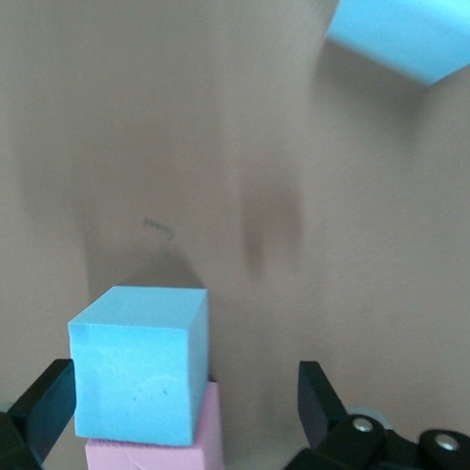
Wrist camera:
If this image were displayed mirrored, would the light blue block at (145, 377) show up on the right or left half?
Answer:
Right
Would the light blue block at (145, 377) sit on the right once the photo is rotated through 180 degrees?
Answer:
Yes
